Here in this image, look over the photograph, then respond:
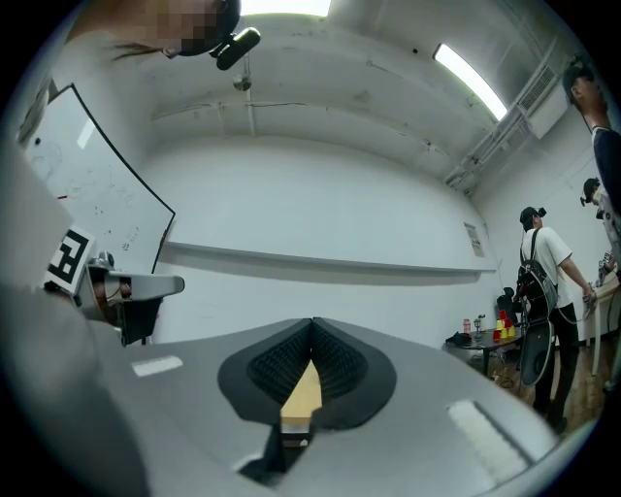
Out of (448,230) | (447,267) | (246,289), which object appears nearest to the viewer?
(246,289)

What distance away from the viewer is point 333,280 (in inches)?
44.70

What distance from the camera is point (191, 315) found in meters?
0.836

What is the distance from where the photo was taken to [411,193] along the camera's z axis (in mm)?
1533

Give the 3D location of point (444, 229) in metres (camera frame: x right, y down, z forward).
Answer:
(1.590, -0.204, 1.408)

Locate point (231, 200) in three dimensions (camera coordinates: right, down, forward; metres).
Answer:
(-0.691, -0.391, 1.119)

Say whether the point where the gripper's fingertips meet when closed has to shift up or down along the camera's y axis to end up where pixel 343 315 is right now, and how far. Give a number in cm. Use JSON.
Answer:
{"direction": "down", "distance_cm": 47.3}

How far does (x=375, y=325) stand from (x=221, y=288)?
1.217 meters

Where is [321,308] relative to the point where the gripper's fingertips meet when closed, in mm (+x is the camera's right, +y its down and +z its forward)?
(72, 406, 931)

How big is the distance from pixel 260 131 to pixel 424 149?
7.063 feet

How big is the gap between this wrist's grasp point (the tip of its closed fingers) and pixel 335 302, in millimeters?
1048

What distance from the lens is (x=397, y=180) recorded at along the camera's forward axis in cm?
158.8

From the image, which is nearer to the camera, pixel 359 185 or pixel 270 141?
pixel 359 185

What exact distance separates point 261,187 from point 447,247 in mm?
2045

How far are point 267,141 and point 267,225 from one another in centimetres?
124.4

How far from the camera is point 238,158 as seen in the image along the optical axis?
134.3cm

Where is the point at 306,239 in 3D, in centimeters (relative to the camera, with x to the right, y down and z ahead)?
(-5.0, -5.3, 106.7)

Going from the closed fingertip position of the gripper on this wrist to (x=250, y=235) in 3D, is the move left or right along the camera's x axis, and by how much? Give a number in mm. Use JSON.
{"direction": "left", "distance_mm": 445}

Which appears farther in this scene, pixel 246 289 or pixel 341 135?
pixel 341 135

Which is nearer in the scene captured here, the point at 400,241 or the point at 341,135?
the point at 400,241

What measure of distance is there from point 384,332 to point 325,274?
69.2 centimetres

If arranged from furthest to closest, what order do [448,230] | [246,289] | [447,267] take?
[448,230], [447,267], [246,289]

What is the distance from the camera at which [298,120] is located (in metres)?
1.445

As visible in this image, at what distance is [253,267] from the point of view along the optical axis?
107.2 centimetres

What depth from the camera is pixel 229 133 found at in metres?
1.503

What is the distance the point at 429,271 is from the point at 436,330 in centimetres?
61.0

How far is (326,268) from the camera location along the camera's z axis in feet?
3.826
